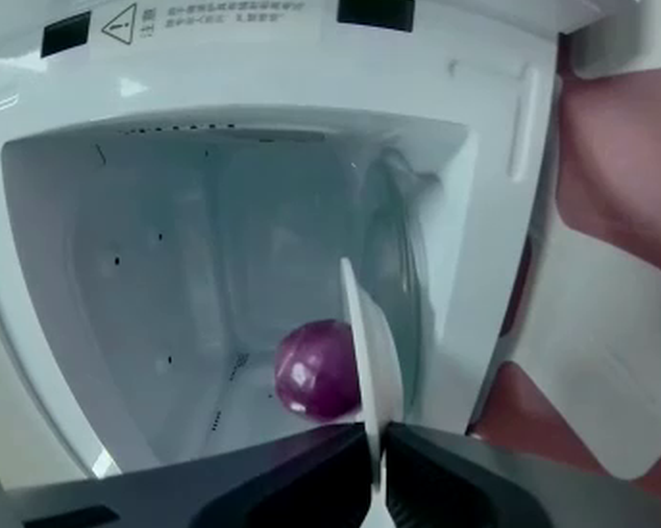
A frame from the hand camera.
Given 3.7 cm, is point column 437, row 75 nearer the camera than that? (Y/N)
N

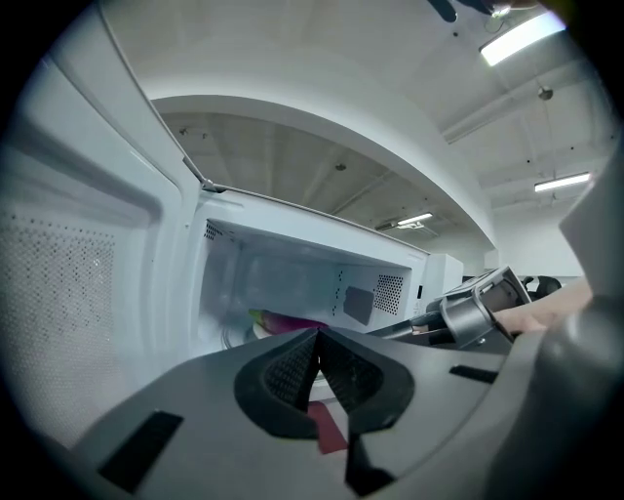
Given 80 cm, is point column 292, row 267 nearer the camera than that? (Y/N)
Y

